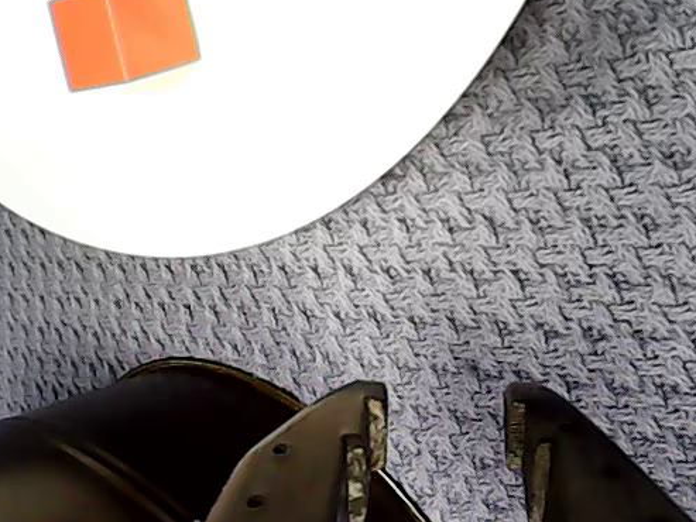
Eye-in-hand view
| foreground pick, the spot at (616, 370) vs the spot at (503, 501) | the spot at (616, 370) |
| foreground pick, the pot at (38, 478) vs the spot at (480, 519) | the pot at (38, 478) |
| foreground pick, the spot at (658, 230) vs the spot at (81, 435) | the spot at (658, 230) |
